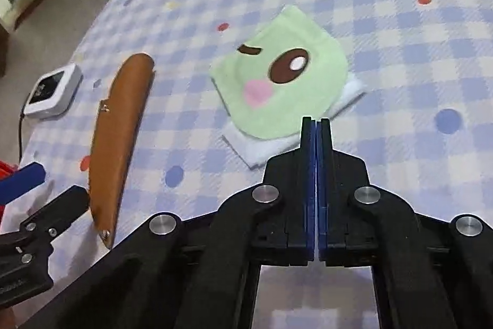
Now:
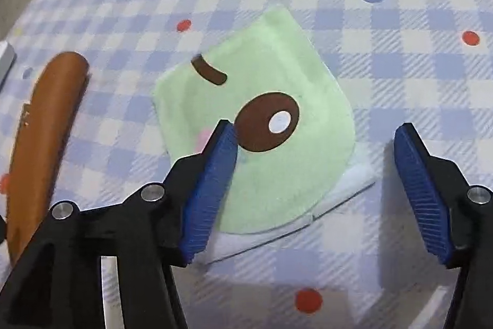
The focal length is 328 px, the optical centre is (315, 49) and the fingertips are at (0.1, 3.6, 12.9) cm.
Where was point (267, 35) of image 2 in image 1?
[284, 22]
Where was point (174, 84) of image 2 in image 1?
[223, 60]
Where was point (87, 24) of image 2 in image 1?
[145, 40]
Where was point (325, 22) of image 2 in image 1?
[321, 7]
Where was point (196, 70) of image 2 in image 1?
[238, 48]
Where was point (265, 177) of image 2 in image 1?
[290, 99]
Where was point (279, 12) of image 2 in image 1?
[289, 4]
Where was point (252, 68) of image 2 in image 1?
[277, 41]
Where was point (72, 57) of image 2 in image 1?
[142, 57]
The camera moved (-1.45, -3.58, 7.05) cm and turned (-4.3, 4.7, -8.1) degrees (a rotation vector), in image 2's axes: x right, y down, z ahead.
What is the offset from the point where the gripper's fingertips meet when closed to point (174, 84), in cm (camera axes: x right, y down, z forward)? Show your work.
In image 1: (223, 60)
Lens distortion: large, but it mostly cancels out here
With the camera's turn undone = (223, 60) rotated by (4.3, -4.7, 8.1) degrees = (194, 20)
Shift in y = 20 - 84 = -64 px
Pixels from centre = 20 - 49 = -29 px
Depth = (focal length * move down - pixels from centre * move ahead) / shift = (328 * (-3.58) - (-29) * 7.05) / (-64) = (-1174.24 - (-204.45)) / (-64) = -969.79 / (-64) = 15.2 cm
Right of the camera ≈ -7.0 cm
Down from the camera ≈ 1.7 cm
Offset = (right, down, depth) - fingertips = (-7.0, 1.7, 15.2) - (0.1, 3.6, 12.9) = (-7.1, -1.9, 2.3) cm
Between the fingers? no
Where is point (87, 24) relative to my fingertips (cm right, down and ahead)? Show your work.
In image 1: (145, 40)
Lens distortion: large, but it mostly cancels out here
With the camera's turn undone = (145, 40) rotated by (4.3, -4.7, 8.1) degrees = (113, -13)
Shift in y = -13 - 24 = -37 px
Pixels from centre = -13 - 49 = -62 px
Depth = (focal length * move down - pixels from centre * move ahead) / shift = (328 * (-3.58) - (-62) * 7.05) / (-37) = (-1174.24 - (-437.1)) / (-37) = -737.14 / (-37) = 19.9 cm
Right of the camera ≈ -16.8 cm
Down from the camera ≈ -1.8 cm
Offset = (right, down, depth) - fingertips = (-16.8, -1.8, 19.9) - (0.1, 3.6, 12.9) = (-16.9, -5.4, 7.0) cm
Between the fingers? no
